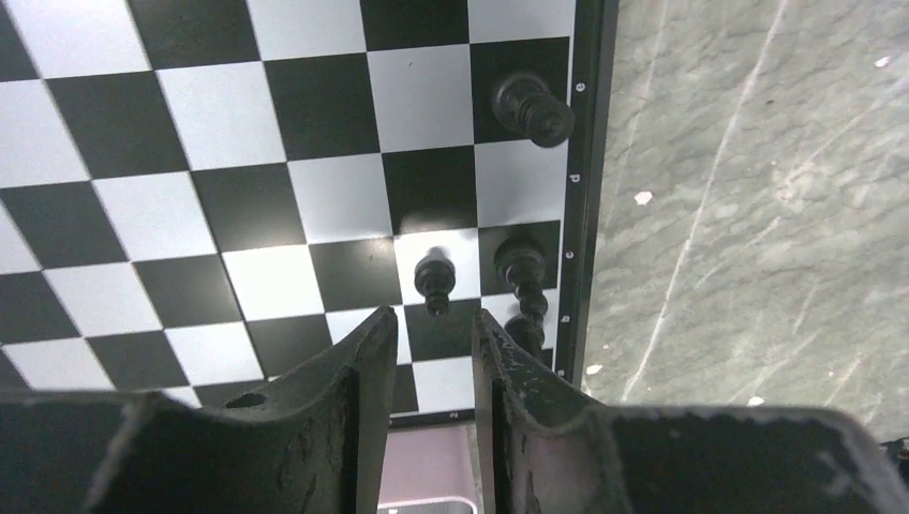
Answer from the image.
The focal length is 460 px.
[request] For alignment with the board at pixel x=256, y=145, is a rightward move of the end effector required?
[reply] no
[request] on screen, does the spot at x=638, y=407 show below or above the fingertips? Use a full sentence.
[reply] In the picture, the spot at x=638, y=407 is below the fingertips.
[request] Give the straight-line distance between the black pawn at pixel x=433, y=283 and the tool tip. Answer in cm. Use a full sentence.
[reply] The black pawn at pixel x=433, y=283 lies roughly 3 centimeters from the fingertips.
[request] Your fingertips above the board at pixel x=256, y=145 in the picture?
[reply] No.
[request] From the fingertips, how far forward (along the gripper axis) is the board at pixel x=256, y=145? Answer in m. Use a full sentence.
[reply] The gripper's remaining advance to be level with the board at pixel x=256, y=145 is 0.04 meters.
